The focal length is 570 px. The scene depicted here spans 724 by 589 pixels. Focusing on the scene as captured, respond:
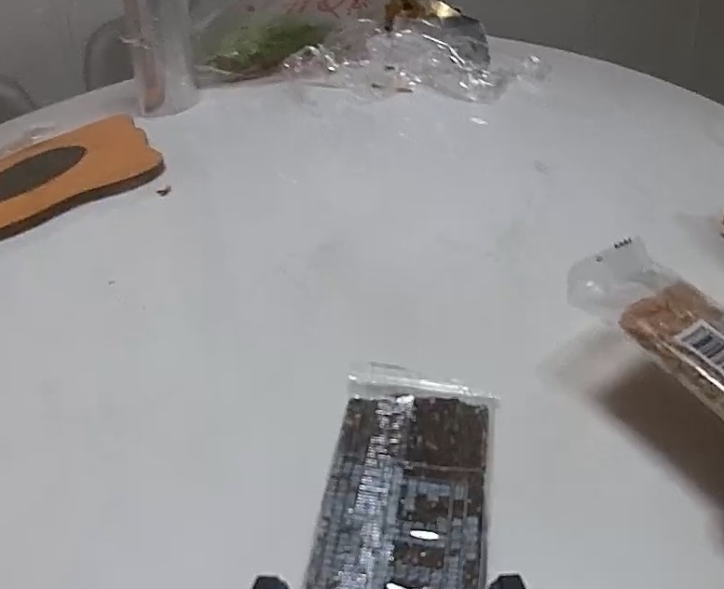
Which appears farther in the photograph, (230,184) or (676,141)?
(676,141)

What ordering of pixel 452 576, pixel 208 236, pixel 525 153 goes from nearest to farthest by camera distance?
pixel 452 576, pixel 208 236, pixel 525 153

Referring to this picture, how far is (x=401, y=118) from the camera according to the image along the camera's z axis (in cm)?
40.5

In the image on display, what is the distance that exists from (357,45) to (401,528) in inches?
18.33

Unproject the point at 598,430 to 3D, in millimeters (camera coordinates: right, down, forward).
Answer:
(72, 39, 160)

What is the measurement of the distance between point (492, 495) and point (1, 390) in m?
0.18

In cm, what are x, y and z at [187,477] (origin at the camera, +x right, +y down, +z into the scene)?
(-5.0, 5.0, 15.0)

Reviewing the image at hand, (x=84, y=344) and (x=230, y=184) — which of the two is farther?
(x=230, y=184)

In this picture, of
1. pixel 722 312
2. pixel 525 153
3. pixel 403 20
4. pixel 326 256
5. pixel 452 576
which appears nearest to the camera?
pixel 452 576

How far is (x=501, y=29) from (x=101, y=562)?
1.39m

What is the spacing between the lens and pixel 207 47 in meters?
0.51

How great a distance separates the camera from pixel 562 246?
25.0 cm

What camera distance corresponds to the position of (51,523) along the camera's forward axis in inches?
5.42

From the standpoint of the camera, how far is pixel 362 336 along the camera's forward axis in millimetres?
198

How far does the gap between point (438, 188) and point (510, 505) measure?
19.7cm

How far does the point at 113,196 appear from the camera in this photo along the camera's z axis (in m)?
0.32

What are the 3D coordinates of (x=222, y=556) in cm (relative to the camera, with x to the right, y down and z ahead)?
(-3.6, 6.4, 12.9)

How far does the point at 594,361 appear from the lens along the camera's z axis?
186 millimetres

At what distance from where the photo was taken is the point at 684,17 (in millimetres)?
1393

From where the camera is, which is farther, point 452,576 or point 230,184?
point 230,184

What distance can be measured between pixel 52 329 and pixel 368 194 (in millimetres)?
166

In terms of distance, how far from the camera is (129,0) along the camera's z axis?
0.41 metres

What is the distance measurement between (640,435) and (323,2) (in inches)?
18.32
